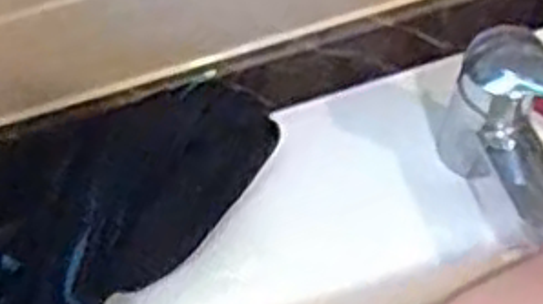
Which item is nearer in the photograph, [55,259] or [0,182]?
[55,259]

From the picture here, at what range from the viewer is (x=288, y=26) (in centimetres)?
67.5

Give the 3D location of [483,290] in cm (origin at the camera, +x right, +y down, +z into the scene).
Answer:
(12.4, 8.1, 61.2)

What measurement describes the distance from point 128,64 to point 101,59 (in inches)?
0.71

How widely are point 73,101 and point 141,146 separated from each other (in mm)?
91

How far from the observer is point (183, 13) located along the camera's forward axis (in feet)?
2.11

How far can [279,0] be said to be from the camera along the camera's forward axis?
658mm

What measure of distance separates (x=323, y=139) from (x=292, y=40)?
0.274 feet

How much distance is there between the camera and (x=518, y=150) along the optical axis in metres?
0.57

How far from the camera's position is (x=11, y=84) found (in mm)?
649

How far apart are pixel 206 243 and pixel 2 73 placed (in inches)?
6.25

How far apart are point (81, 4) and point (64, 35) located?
0.02 m

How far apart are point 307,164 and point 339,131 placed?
29 millimetres

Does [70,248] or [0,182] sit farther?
[0,182]

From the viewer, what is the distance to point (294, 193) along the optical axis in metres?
0.61

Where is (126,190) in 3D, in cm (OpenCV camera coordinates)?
(-7.8, 2.1, 58.2)

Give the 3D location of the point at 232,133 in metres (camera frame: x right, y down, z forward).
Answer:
(-0.022, -0.010, 0.614)

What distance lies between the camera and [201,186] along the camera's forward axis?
60.0 centimetres

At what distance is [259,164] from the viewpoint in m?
0.62

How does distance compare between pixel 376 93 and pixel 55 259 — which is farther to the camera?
pixel 376 93

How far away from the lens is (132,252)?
582 millimetres
